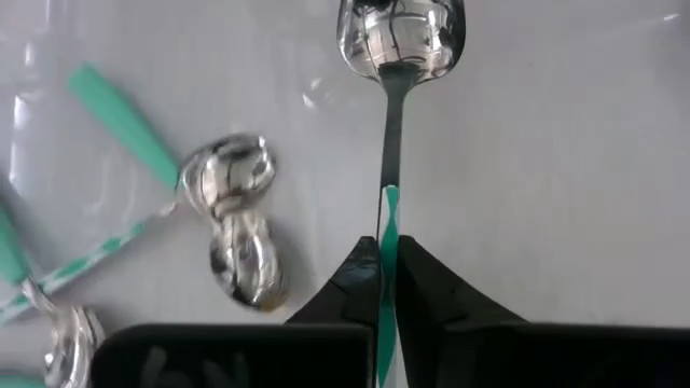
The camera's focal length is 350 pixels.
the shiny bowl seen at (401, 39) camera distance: 109 mm.
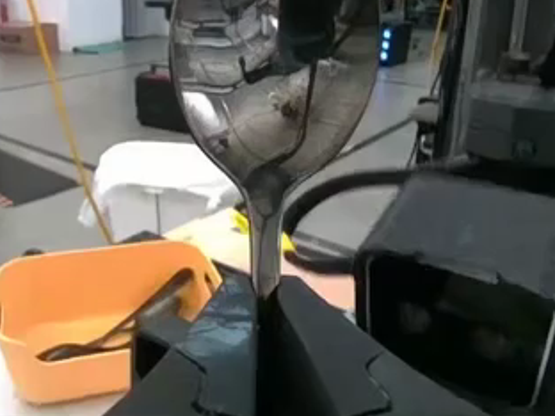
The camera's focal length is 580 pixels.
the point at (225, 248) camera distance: 759 mm.
